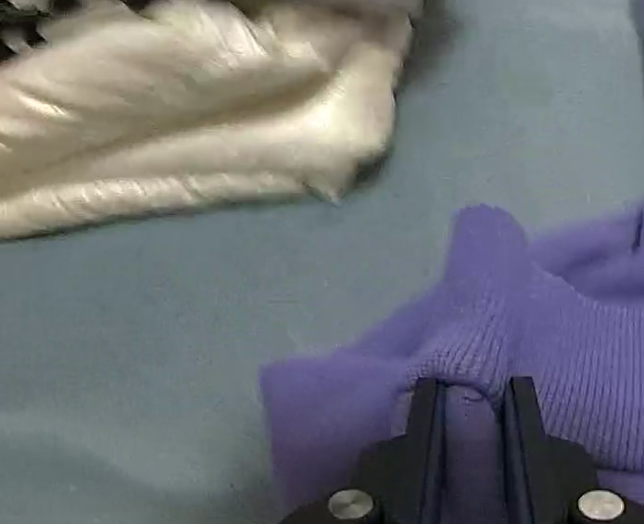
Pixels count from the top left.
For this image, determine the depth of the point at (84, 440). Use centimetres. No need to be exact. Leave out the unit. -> 18
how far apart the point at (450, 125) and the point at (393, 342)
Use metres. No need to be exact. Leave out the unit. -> 0.11
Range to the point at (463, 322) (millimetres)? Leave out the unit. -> 147
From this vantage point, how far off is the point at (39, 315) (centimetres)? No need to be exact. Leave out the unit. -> 22
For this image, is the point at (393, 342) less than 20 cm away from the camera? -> Yes.
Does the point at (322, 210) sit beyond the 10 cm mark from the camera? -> Yes.
